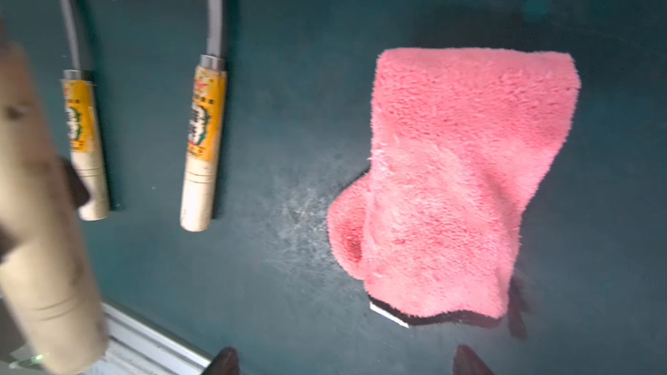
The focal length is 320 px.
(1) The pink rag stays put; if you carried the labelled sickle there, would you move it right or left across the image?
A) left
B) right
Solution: B) right
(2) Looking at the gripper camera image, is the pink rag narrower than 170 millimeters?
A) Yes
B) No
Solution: A) Yes
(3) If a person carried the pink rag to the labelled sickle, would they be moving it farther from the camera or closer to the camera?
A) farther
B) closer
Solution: A) farther
